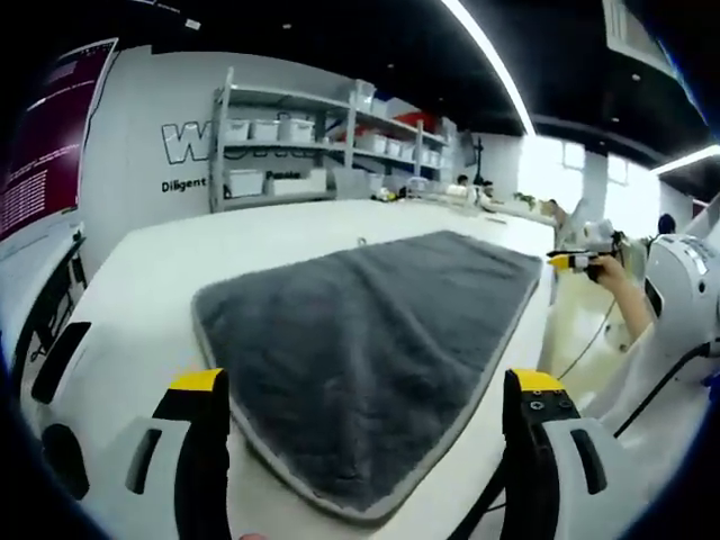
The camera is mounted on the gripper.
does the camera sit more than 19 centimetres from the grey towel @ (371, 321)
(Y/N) Y
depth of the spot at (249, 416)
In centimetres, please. about 12.9 centimetres
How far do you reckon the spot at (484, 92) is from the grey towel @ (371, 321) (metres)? about 4.957 metres
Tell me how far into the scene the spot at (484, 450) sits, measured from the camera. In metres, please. about 0.112 metres
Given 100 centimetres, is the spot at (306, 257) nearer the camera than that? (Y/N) Y
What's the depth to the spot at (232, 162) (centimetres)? about 220.3 centimetres
